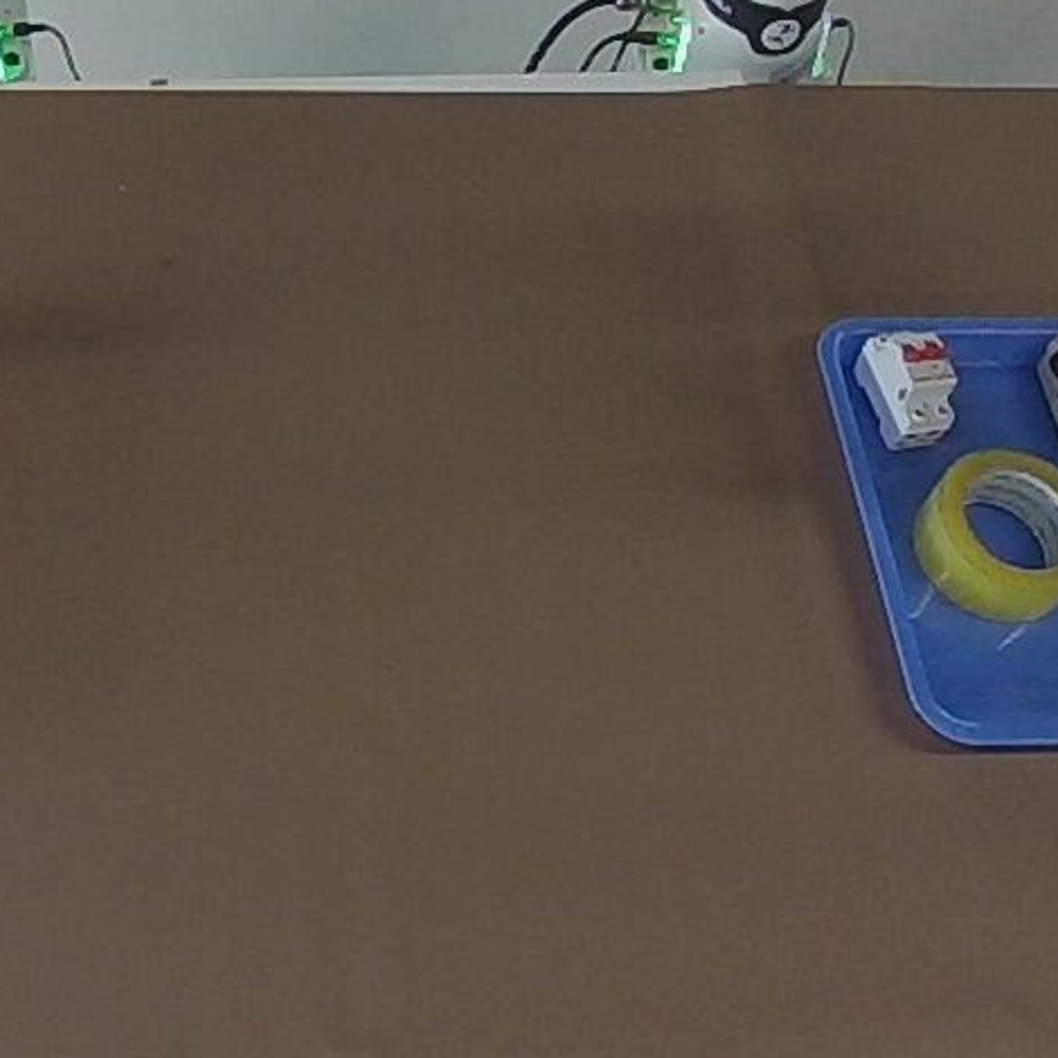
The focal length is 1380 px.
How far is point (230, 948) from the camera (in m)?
0.822
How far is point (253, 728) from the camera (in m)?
0.902
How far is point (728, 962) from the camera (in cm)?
82.3
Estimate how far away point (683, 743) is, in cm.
90.0
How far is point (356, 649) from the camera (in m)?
0.934
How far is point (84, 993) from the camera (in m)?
0.807
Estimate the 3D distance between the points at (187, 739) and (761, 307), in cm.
56.6
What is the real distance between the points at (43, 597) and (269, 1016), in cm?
31.0
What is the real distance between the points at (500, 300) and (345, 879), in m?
0.468
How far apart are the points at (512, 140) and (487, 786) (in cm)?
57.6
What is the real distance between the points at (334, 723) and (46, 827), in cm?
19.2
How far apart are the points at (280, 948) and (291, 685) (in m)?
0.165
